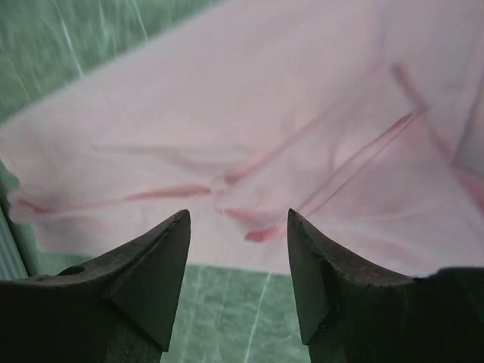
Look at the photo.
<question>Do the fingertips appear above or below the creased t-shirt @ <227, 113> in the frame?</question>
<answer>The fingertips appear below the creased t-shirt @ <227, 113> in the frame.</answer>
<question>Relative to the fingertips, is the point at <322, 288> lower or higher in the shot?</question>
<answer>In the shot, the point at <322, 288> appears lower than the fingertips.</answer>
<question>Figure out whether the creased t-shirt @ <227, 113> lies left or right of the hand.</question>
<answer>Pretty sure it's left.</answer>
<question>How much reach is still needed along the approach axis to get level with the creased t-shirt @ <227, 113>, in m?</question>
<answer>0.122 metres from the fingertips.</answer>
